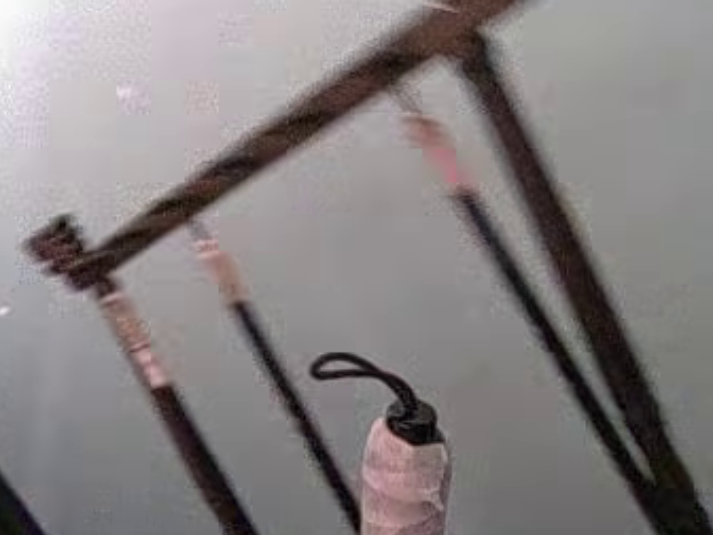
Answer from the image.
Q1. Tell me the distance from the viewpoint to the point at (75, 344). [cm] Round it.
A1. I'd say 79 cm.

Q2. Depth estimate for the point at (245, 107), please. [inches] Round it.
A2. Around 21 in.

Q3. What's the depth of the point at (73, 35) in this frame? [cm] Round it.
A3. It's 60 cm away.

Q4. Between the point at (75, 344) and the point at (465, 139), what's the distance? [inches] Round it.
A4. Close to 19 in.

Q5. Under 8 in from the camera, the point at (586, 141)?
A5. nope

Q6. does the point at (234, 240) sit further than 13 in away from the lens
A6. yep

